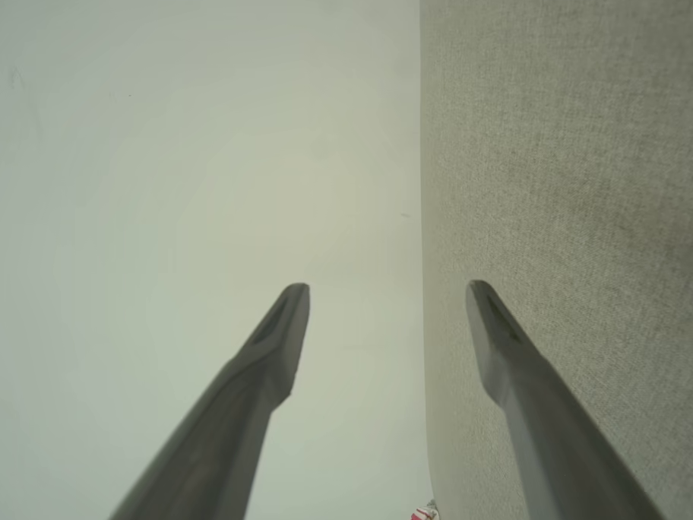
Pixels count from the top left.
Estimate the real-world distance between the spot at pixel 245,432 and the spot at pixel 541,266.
About 16.1 centimeters.
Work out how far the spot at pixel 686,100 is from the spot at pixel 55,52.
About 71.1 centimeters.
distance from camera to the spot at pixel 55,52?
About 56.0 centimeters.
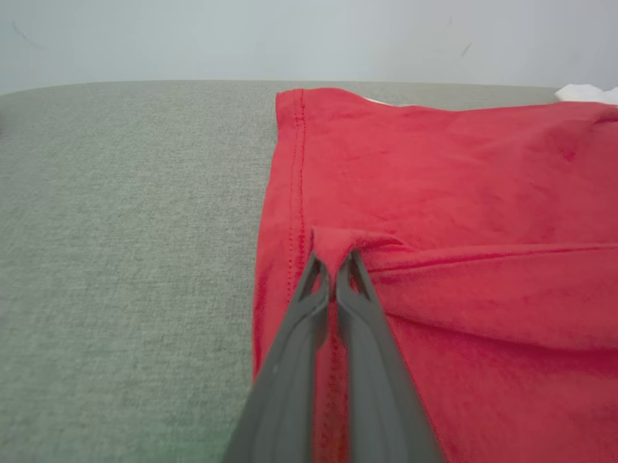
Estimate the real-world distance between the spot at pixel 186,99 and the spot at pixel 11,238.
About 16.9 centimeters.
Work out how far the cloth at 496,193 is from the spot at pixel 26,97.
About 39.2 centimeters.
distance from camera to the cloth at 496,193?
About 16.0 centimeters.
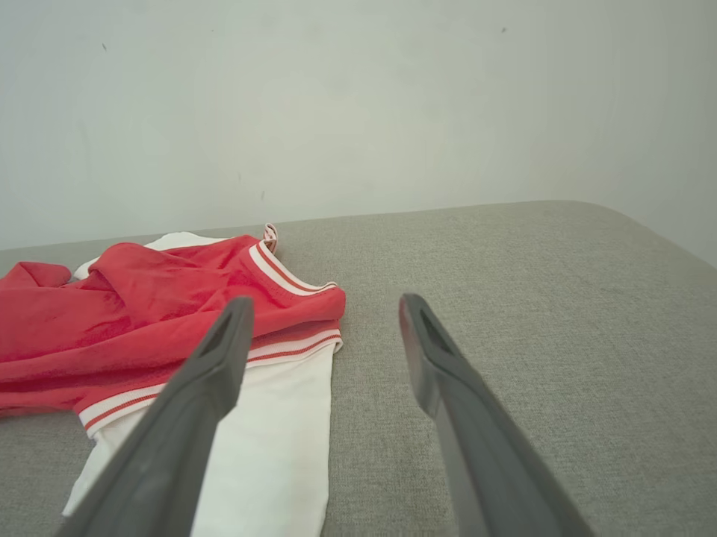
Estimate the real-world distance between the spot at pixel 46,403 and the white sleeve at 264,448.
About 14.8 centimeters.
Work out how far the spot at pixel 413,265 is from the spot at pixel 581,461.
About 20.2 centimeters.
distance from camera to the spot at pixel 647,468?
About 17.6 centimeters.
